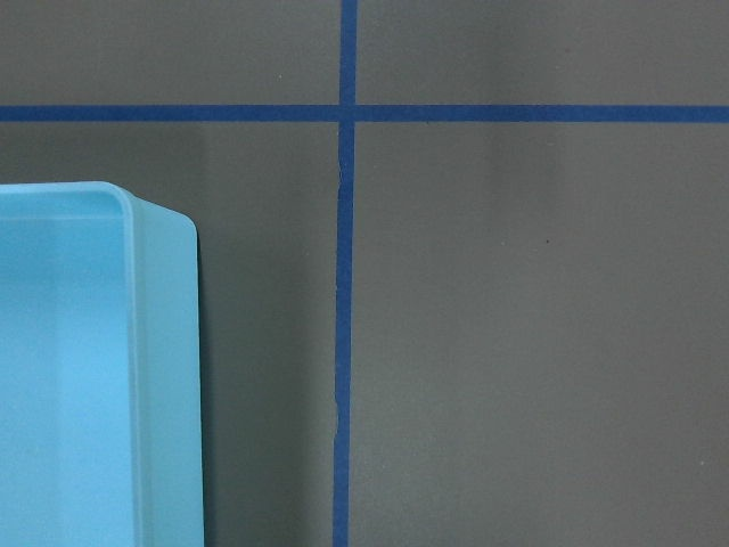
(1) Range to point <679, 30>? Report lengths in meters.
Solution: Roughly 0.325 meters.
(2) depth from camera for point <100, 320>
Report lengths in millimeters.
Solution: Roughly 346 millimeters.
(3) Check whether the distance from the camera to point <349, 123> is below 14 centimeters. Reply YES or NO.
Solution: NO.
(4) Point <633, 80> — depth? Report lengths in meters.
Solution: Roughly 0.328 meters.
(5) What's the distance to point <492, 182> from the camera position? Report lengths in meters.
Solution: Roughly 0.334 meters.
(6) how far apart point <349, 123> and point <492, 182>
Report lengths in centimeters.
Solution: Roughly 9.9 centimeters.
